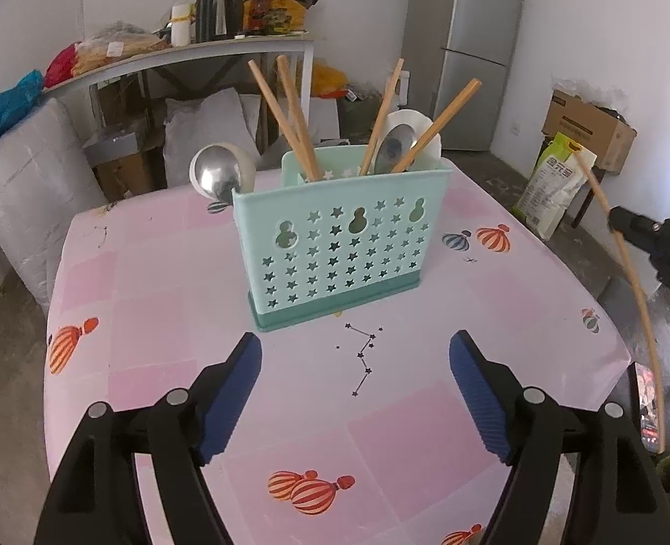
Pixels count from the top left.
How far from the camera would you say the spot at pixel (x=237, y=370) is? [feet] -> 0.3 ft.
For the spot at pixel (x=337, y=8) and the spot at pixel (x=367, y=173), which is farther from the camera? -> The spot at pixel (x=337, y=8).
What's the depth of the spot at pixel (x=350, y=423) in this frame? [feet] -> 0.7 ft.
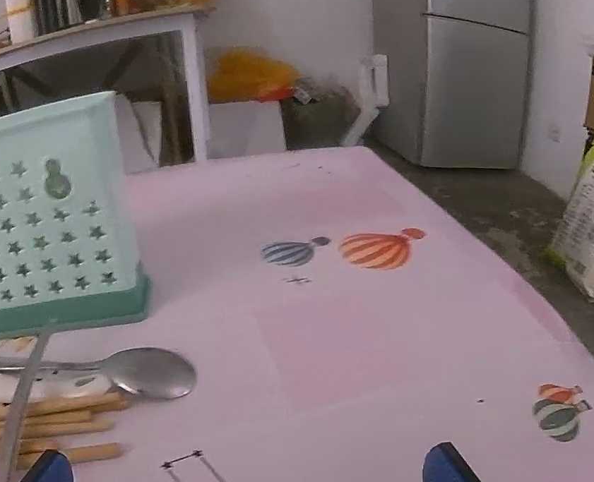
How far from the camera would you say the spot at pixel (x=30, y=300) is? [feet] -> 0.8 ft.
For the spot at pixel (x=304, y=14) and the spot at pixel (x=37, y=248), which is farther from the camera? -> The spot at pixel (x=304, y=14).
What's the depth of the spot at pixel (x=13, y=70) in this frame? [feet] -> 5.4 ft.
